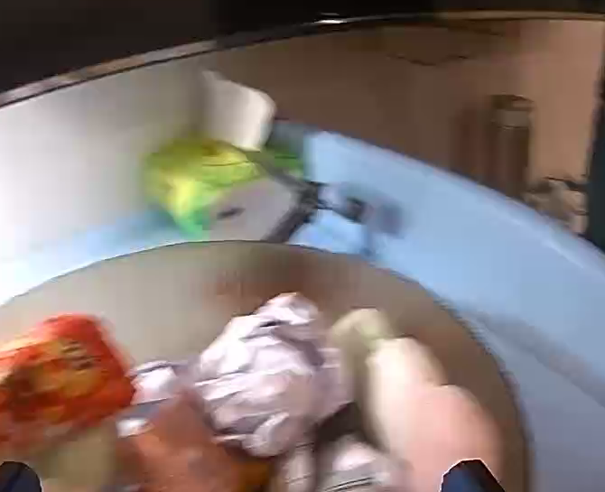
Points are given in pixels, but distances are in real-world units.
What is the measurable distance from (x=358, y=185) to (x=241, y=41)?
143 millimetres

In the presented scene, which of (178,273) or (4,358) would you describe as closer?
(4,358)

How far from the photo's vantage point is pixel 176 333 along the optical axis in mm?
295

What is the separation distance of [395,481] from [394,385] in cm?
3.5

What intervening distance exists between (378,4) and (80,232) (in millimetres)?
348

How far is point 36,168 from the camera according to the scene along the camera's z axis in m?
0.452

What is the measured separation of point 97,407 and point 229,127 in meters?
0.325

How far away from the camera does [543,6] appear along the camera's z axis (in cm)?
60.6

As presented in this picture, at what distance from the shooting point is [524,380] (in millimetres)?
301

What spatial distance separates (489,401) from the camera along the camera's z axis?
0.196 meters

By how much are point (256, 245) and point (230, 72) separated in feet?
0.953

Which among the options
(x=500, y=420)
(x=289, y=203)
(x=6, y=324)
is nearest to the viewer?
(x=500, y=420)

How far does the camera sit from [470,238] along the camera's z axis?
0.344m

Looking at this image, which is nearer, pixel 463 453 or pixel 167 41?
pixel 463 453

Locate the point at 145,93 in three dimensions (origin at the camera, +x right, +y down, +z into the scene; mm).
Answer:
(-141, -144, 490)

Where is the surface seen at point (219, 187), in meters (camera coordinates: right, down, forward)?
(-0.063, -0.046, 0.424)

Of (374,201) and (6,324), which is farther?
(374,201)

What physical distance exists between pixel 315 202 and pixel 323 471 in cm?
22.1

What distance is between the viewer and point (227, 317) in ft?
0.969

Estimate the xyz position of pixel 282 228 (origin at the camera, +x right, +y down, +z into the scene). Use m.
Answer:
(-0.014, -0.012, 0.382)

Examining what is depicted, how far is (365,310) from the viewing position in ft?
0.789

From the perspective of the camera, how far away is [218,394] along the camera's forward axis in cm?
19.4

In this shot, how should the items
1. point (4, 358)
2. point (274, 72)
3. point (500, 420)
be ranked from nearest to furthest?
point (4, 358), point (500, 420), point (274, 72)
